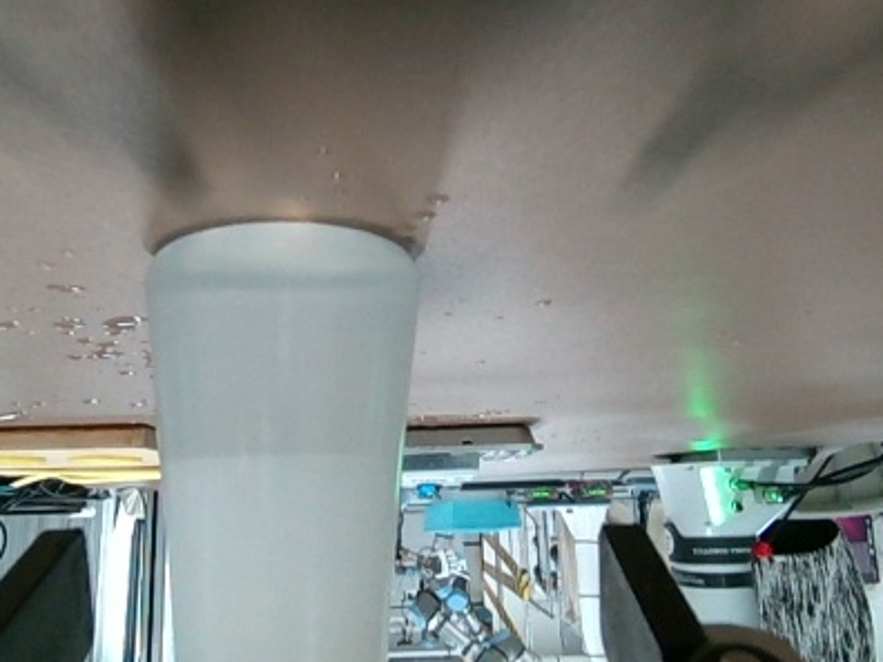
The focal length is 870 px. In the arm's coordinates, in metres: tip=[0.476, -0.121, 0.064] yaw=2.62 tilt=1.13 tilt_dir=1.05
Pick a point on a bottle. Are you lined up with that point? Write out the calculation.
Bottle: pixel (286, 442)
Spot straight below the gripper: (349, 196)
Offset right in the picture: about -0.015 m
Offset up in the picture: about -0.021 m
Picture right, in the arm's axes = (cos(yaw), sin(yaw)) = (cos(2.62), sin(2.62)) = (-0.867, 0.498)
Picture up, in the arm's axes = (-sin(yaw), cos(yaw)) = (-0.498, -0.867)
Move = offset right * picture right + offset up * picture up = -0.015 * (-0.867, 0.498) + (-0.021) * (-0.498, -0.867) = (0.023, 0.011) m
Target = tip + move = (0.476, -0.121) + (0.023, 0.011) = (0.499, -0.110) m
Length of the move = sqrt(0.023^2 + 0.011^2) = 0.025 m
Lined up (within 0.02 m)? 0.025 >= 0.02, so no
